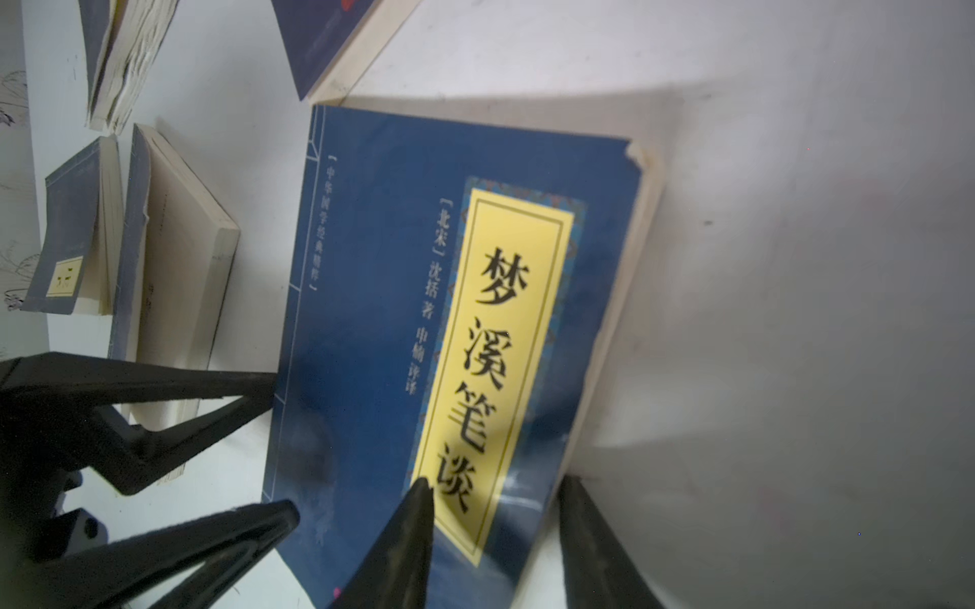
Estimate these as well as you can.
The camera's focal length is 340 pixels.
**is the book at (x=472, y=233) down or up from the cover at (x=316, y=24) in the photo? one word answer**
down

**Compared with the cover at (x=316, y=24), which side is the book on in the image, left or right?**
right

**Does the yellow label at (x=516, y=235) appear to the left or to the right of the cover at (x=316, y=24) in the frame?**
right

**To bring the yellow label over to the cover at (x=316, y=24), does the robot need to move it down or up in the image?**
up

